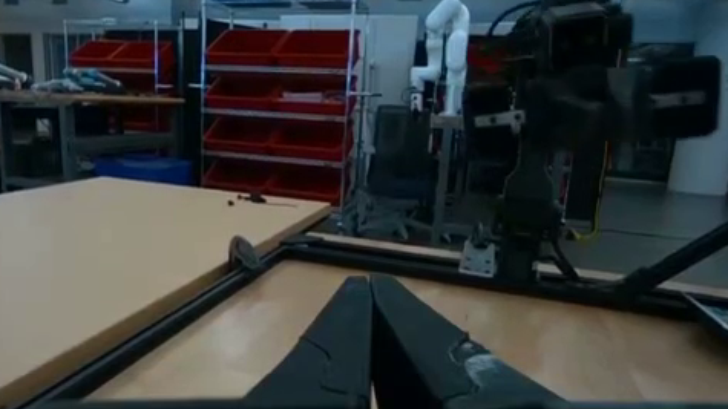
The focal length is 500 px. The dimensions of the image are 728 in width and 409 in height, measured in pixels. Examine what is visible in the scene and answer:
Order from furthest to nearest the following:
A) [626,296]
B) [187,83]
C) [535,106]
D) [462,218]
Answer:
[187,83], [462,218], [626,296], [535,106]

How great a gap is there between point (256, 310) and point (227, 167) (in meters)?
3.365

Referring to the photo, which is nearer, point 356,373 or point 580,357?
point 356,373

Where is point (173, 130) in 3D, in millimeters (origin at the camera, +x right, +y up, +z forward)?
(-1746, 673, 4425)

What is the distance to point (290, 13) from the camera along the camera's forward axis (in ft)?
13.789

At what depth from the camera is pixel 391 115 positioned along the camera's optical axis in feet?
11.699

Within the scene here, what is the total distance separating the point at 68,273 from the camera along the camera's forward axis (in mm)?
652

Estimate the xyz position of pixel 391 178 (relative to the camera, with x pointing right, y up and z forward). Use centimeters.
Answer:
(18.2, 18.0, 349.9)

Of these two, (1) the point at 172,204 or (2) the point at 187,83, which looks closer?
(1) the point at 172,204

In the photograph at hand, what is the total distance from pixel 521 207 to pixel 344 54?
10.282ft

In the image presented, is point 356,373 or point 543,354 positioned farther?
point 543,354

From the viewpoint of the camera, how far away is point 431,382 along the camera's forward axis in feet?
0.211

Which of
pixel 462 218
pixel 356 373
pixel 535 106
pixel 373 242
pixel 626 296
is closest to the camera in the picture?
pixel 356 373

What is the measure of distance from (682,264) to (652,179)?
5641 millimetres

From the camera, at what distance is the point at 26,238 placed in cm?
80.0

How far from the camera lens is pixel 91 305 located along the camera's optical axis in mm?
558

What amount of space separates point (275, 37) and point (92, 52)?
7.667ft

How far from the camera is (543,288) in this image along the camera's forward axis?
2.377 ft

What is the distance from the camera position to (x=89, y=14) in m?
5.499

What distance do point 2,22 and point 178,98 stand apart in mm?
3000

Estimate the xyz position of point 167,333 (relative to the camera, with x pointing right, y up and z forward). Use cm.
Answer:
(-21.3, -13.9, 51.7)

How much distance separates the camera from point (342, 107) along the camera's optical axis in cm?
358.8

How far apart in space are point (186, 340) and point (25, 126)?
4.069 metres
